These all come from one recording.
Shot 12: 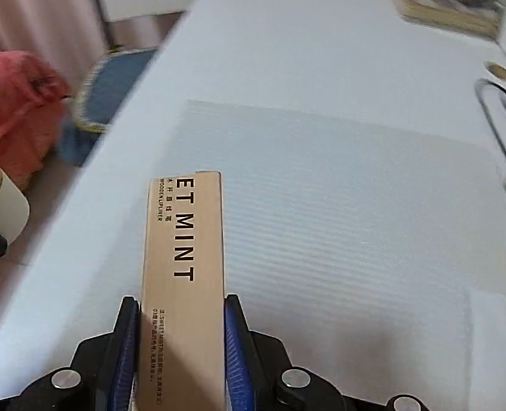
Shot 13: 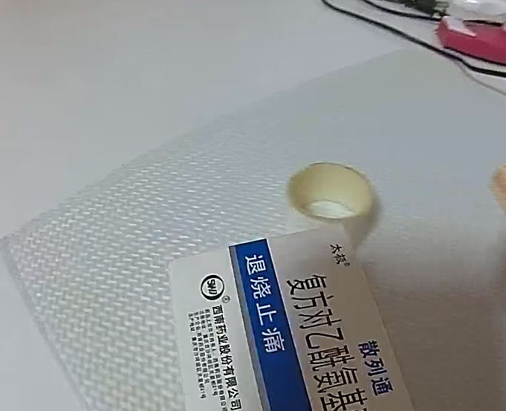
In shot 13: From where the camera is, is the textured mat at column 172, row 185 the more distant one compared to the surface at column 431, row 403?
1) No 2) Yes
2)

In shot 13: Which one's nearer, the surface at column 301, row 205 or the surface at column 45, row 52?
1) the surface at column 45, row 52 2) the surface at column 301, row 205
2)

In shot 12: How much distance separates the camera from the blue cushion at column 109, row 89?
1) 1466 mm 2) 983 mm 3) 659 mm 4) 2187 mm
2)

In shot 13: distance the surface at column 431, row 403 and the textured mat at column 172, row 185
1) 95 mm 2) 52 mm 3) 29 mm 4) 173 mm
4)

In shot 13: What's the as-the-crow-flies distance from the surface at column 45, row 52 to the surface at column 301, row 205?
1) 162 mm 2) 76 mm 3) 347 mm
3)

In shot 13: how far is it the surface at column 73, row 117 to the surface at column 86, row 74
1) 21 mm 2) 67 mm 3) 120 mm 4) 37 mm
2)

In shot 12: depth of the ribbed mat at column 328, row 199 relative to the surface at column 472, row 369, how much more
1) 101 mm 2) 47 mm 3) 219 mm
1)

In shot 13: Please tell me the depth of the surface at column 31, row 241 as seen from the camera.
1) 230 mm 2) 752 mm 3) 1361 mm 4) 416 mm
1)

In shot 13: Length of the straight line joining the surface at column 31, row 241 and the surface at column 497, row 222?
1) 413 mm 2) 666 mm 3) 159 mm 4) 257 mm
4)

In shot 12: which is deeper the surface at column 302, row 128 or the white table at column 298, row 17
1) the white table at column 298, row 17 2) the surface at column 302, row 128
1)

